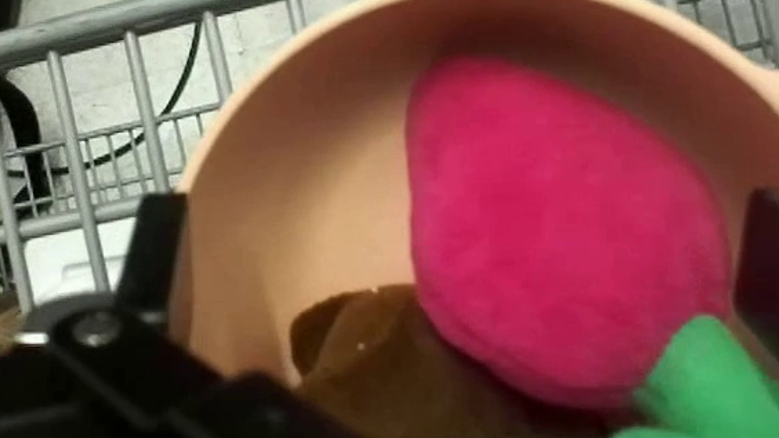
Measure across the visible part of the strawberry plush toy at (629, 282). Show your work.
Physical size ≈ 4.7 cm
Edges: (548, 401), (702, 177)
Size in the image = √((702 - 548)² + (401 - 177)²) = 272 px
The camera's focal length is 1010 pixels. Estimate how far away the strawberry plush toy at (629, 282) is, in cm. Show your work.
Depth = focal length × physical size / size in the image = 1010 × 4.7 / 272 = 17.5 cm
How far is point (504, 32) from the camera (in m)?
0.18
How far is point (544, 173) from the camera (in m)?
0.17
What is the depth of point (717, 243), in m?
0.17
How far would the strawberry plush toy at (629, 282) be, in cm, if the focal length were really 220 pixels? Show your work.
Depth = focal length × physical size / size in the image = 220 × 4.7 / 272 = 3.8 cm
